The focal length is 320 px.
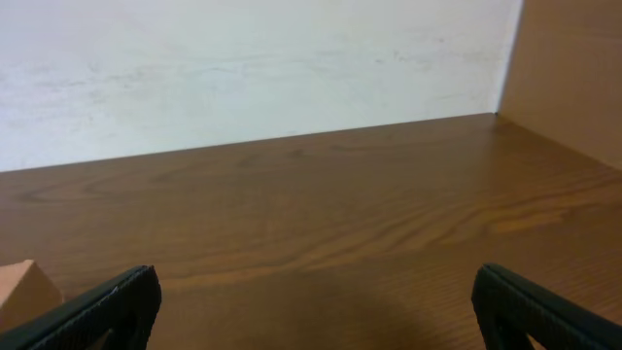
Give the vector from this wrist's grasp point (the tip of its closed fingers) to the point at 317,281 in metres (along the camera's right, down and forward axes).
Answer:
(0.009, 0.073, 0.222)

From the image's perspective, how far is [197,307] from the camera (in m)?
0.295

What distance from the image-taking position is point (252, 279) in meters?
0.323

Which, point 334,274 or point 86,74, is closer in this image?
point 334,274

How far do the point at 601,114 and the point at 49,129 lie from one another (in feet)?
2.941

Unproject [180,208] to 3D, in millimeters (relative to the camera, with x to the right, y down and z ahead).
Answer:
(-178, 48, 437)

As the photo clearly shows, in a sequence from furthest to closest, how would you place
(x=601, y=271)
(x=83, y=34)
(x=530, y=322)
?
(x=83, y=34)
(x=601, y=271)
(x=530, y=322)

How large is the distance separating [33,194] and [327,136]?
49.5 centimetres

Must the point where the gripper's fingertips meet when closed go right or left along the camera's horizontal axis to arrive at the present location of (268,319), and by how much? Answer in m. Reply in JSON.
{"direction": "left", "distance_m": 0.035}

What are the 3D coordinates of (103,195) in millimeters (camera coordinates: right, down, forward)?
(-308, 33, 471)

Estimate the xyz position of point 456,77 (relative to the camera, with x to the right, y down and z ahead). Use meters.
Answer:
(0.310, -0.202, 0.657)

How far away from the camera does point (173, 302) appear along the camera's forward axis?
0.985ft

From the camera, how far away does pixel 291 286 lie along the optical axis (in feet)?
1.027

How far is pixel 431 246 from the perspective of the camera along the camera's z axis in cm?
35.2

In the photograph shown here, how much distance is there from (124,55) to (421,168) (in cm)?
50.6

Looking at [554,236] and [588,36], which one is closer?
[554,236]

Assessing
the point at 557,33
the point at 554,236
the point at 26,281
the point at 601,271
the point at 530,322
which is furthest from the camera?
the point at 557,33

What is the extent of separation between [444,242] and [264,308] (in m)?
0.210

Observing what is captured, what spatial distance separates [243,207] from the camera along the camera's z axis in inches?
17.07

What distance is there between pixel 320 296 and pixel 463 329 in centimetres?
12.6

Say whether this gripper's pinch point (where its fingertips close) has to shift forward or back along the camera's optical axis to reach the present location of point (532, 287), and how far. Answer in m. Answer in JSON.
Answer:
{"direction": "back", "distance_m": 0.019}

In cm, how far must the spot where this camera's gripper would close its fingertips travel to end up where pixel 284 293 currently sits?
22.8

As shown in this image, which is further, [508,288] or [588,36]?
[588,36]

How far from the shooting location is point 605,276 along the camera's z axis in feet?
1.005

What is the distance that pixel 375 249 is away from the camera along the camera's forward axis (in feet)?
1.153

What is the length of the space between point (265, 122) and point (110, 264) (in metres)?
0.358

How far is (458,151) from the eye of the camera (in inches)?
21.83
